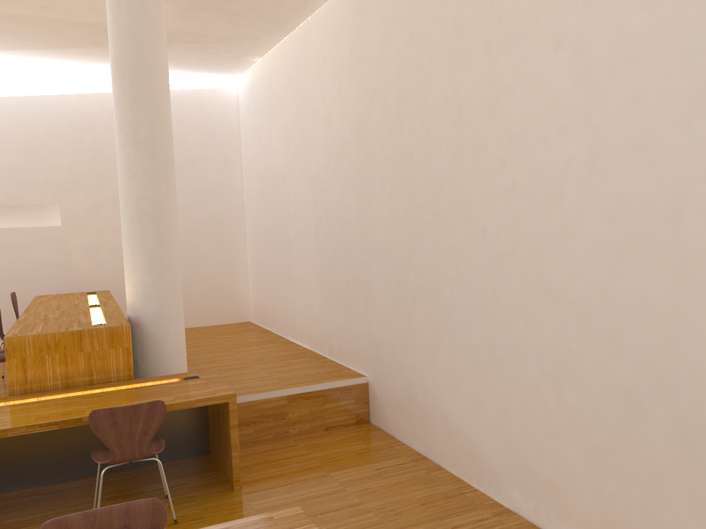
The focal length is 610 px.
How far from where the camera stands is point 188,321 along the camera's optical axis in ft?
26.0

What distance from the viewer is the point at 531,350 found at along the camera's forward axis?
10.2 feet

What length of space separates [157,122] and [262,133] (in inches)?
104

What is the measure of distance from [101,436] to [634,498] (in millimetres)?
2579

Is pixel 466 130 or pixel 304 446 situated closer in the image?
pixel 466 130

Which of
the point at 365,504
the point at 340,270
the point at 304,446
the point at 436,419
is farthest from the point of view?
the point at 340,270

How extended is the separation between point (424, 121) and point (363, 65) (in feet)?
3.35

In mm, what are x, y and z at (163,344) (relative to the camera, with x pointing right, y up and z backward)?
(-1458, -611, -4694)

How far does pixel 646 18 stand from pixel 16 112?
692 centimetres

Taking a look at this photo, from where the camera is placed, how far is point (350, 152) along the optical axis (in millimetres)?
4960

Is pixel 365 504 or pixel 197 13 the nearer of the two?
pixel 365 504

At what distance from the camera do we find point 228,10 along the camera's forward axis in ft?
17.6

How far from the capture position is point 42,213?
740 centimetres

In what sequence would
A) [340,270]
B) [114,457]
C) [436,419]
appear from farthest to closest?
[340,270], [436,419], [114,457]

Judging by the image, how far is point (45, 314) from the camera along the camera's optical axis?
16.4ft

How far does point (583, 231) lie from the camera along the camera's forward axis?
273cm

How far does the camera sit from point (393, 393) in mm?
4546

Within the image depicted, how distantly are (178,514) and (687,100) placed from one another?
3.23 m

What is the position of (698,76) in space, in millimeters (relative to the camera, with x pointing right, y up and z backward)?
(1236, 672, -2186)

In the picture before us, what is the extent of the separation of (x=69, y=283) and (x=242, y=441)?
3.98m

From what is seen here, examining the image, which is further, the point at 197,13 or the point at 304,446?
the point at 197,13

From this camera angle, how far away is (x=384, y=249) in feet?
14.8

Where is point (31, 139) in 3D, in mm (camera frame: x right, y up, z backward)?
(-3747, 1458, -7124)
